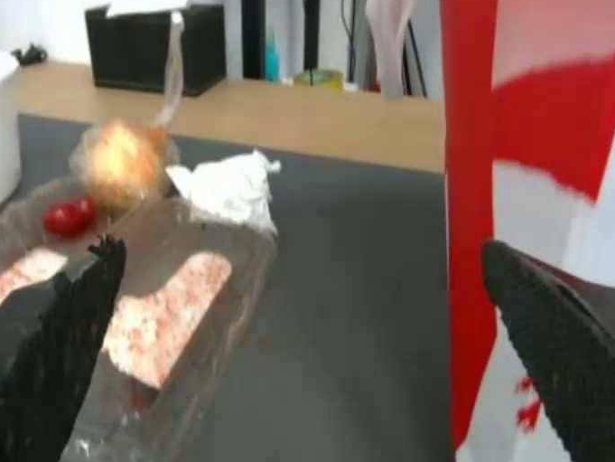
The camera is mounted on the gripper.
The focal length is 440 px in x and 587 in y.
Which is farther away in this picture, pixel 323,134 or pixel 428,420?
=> pixel 323,134
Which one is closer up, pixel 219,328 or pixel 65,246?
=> pixel 219,328
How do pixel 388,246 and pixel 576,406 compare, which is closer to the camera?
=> pixel 576,406
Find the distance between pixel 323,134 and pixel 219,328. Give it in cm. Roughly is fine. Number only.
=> 33
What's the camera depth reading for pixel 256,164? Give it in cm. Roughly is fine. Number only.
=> 42
